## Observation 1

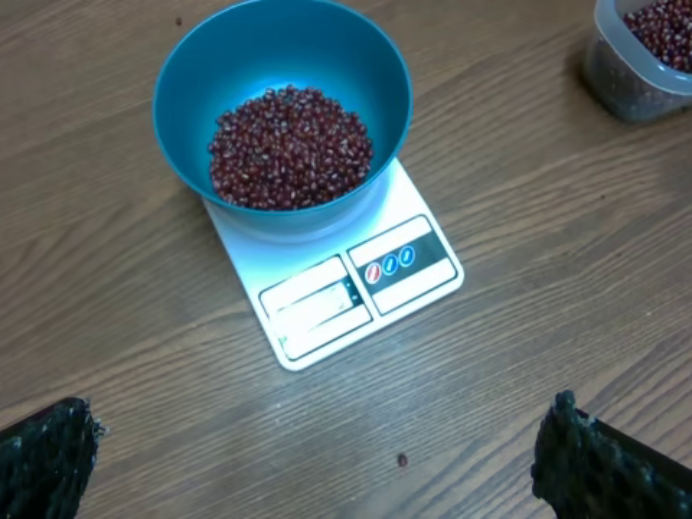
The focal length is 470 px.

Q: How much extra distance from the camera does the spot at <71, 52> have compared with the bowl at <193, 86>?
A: approx. 104 millimeters
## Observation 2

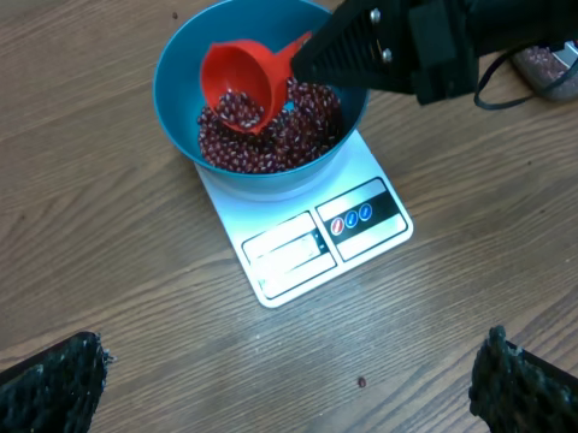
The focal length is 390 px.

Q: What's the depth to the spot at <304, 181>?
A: approx. 315 millimeters
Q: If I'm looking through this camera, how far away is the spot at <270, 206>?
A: approx. 352 millimeters
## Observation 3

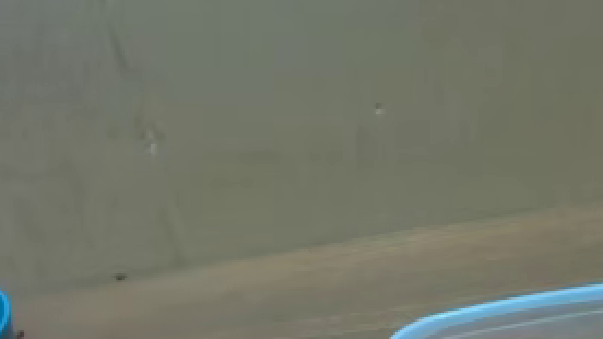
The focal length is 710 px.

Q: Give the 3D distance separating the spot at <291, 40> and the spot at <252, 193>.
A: approx. 135 millimeters
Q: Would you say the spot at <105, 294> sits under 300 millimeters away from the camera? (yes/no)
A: no
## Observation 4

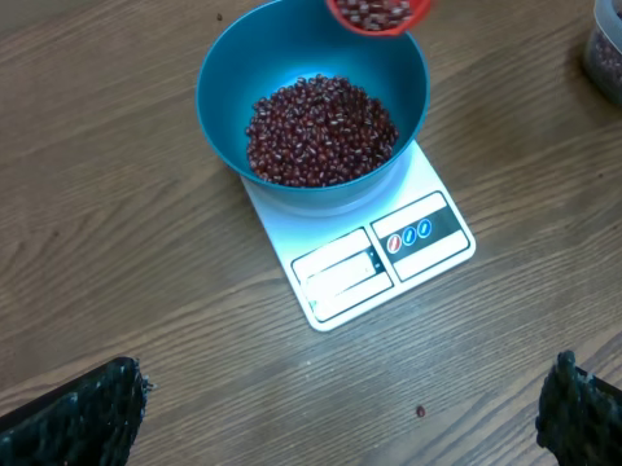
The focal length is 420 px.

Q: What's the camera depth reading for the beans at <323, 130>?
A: approx. 340 millimeters
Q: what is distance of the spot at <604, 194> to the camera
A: approx. 357 millimeters
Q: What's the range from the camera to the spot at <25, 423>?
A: approx. 68 millimeters
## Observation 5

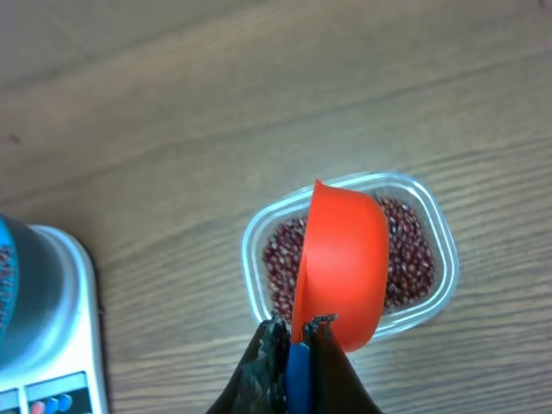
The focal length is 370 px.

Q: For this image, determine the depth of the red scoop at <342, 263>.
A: approx. 116 millimeters
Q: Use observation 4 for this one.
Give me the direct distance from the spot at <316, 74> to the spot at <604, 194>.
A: approx. 281 millimeters
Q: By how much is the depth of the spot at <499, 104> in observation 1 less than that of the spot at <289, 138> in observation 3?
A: 183 millimeters
